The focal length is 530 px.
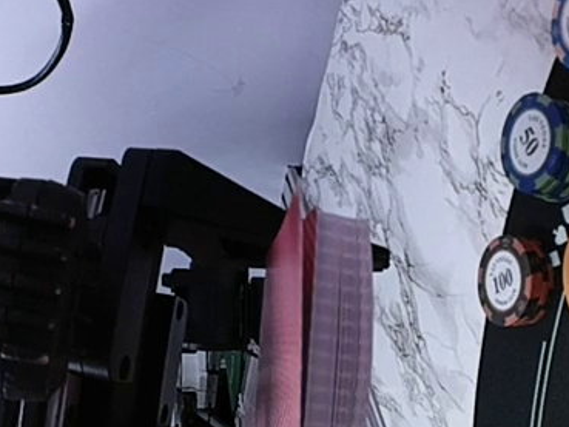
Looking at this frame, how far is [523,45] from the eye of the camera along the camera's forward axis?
0.232m

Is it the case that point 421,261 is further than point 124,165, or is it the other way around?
point 421,261

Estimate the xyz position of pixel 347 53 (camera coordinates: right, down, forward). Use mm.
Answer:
(60, -151, 485)

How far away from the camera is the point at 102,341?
140 mm

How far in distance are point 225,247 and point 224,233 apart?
0.014 meters

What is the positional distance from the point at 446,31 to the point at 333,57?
0.773 ft

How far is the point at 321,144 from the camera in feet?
1.828

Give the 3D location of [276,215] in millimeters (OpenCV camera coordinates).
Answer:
(-2, 0, 163)

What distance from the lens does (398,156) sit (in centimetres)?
36.9

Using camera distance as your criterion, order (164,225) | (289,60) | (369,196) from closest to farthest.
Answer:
(164,225) → (369,196) → (289,60)

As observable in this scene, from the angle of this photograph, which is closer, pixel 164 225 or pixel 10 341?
pixel 10 341

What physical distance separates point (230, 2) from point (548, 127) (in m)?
0.452

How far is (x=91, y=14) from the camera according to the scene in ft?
1.762

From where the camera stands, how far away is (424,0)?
13.17 inches

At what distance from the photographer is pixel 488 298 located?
227mm

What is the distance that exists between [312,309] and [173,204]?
6.0 centimetres

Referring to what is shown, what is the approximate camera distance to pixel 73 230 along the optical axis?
0.075 meters

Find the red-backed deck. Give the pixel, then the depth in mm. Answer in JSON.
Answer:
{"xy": [340, 335], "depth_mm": 115}
